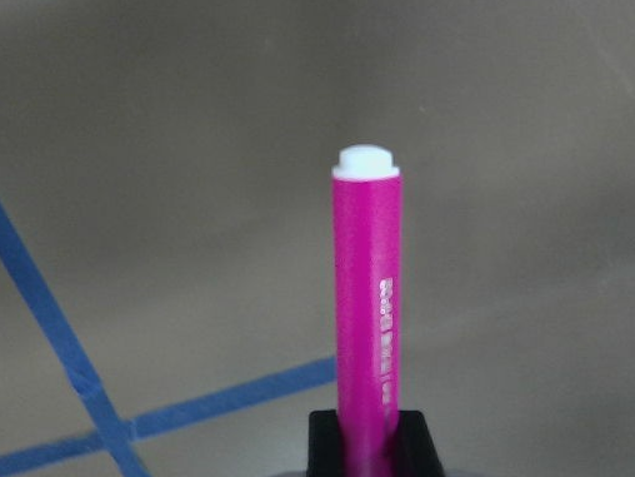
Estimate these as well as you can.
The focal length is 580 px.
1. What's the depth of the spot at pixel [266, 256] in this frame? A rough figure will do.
approximately 19 cm
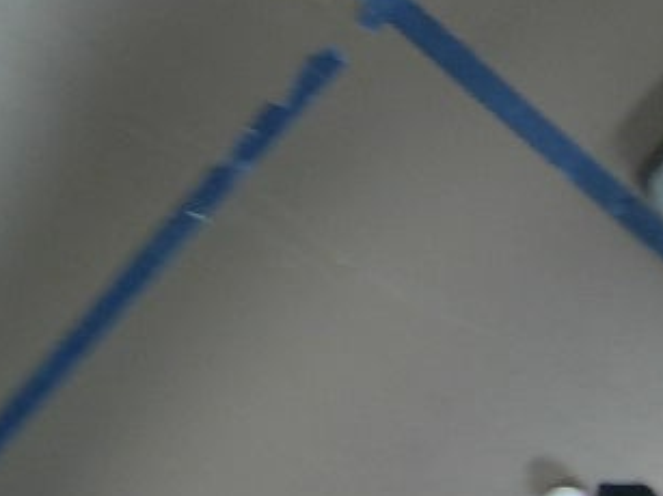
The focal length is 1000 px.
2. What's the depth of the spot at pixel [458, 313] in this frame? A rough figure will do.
approximately 35 cm
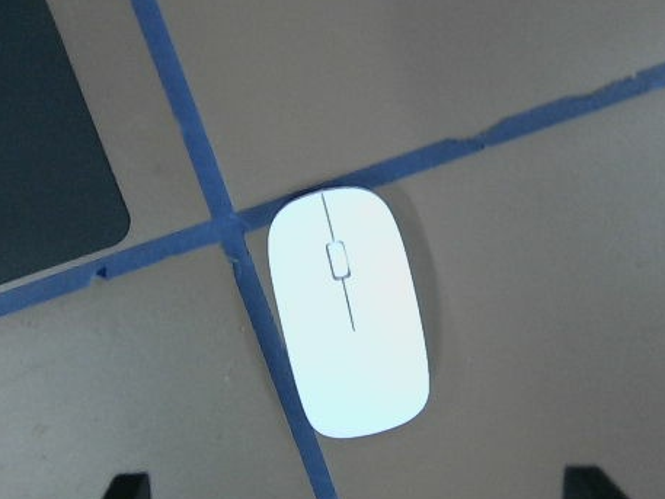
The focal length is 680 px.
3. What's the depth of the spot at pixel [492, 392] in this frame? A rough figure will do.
approximately 32 cm
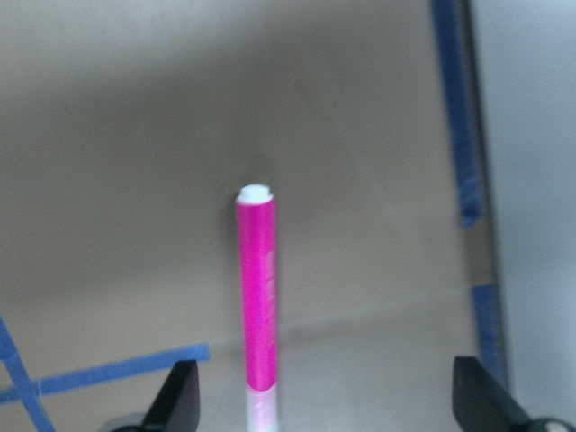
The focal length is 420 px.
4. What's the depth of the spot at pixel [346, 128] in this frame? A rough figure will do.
approximately 18 cm
